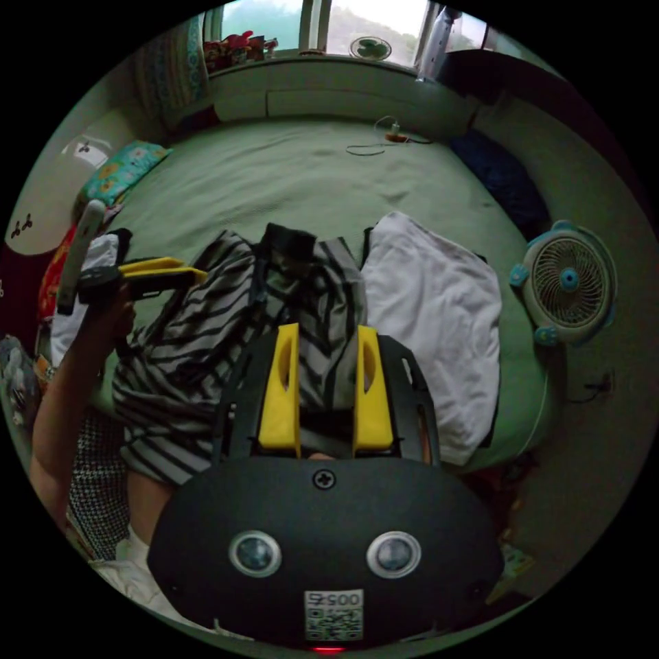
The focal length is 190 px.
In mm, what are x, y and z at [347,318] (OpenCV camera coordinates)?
(21, -19, 259)

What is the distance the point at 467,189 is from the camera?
533 millimetres

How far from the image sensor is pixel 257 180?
0.446 metres

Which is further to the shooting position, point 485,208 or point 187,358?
point 485,208

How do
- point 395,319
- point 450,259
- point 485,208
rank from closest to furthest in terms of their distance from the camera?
point 395,319 → point 450,259 → point 485,208

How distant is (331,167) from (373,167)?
0.148 meters

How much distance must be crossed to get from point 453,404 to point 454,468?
0.600 feet

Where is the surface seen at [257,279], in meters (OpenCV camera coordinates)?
(-0.122, -0.087, 0.298)

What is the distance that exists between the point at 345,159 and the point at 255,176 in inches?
12.69

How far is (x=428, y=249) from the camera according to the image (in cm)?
28.7

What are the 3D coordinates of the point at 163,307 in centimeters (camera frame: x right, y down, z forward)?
(-33.9, -4.9, 29.9)

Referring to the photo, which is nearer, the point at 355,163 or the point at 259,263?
the point at 259,263

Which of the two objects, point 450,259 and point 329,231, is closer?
point 450,259

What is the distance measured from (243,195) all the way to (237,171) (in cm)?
19.2

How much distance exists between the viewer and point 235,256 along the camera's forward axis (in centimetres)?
33.5

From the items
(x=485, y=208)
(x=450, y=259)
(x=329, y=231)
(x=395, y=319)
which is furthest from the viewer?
(x=485, y=208)

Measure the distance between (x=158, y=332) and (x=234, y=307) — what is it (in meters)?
0.184

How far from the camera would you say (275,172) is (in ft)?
1.524

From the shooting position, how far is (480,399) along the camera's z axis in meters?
0.240

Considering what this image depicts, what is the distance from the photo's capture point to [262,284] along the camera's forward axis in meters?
0.291

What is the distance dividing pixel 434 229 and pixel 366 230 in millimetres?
212

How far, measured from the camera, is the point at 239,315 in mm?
291

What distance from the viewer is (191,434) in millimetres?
242
